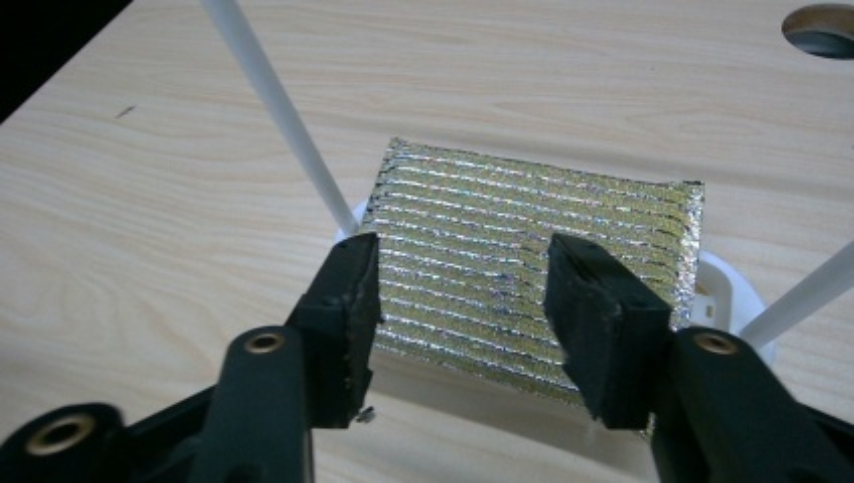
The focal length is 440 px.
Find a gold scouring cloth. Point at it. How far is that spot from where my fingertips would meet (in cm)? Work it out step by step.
Where the fingertips would meet: pixel (460, 266), depth ≈ 11.2 cm
Gold scouring cloth: pixel (466, 212), depth ≈ 17.0 cm
Ahead = object depth − fingertip depth = 17.0 − 11.2 = 5.8 cm
Right of the fingertips ≈ 0.7 cm
Down from the fingertips ≈ -1.8 cm
Straight-line distance = √(ahead² + right² + down²) = √(5.8² + 0.7² + (-1.8)²) = 6.1 cm
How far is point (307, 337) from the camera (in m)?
0.07
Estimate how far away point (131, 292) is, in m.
0.24
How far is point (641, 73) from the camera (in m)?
0.25
